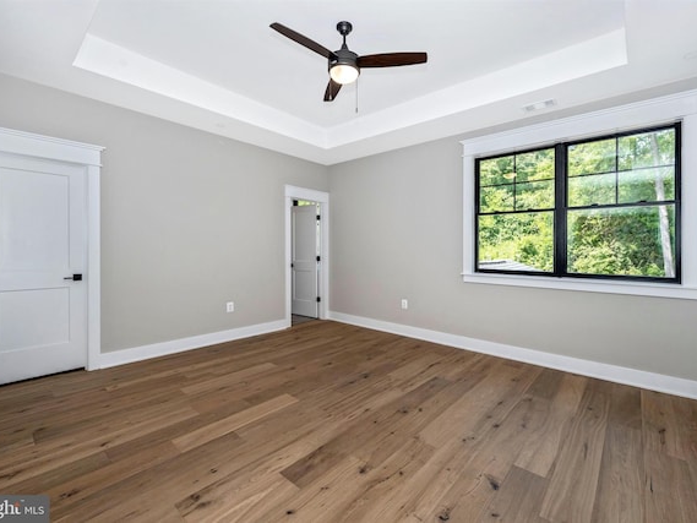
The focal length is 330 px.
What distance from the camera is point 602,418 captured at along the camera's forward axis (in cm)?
242

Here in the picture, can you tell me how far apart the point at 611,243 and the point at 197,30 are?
4174mm

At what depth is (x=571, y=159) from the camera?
3370mm

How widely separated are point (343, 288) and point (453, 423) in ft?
11.1

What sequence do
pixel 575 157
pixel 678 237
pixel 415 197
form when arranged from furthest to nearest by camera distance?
pixel 415 197 → pixel 575 157 → pixel 678 237

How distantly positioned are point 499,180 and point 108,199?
14.1ft

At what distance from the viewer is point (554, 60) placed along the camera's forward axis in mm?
2911

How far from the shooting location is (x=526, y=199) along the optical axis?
3.69m

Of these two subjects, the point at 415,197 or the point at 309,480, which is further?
the point at 415,197

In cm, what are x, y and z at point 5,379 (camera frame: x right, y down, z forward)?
(-306, 105, 303)

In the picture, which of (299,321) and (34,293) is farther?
(299,321)

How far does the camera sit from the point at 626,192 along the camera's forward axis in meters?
3.05

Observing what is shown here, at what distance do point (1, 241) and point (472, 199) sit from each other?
4.71 m

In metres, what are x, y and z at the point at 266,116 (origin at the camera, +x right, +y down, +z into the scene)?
(-1.01, -1.79, 4.12)

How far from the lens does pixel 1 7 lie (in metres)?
2.15

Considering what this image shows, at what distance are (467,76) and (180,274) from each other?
389 cm

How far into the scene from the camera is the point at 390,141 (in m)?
4.45

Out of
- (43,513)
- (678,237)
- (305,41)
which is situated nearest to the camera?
(43,513)

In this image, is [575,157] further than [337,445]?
Yes

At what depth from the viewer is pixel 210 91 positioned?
360 centimetres

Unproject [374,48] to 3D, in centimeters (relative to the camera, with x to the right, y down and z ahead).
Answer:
(23, -191, 295)

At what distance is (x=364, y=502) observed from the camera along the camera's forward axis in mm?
1624

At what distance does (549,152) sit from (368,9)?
7.85 feet
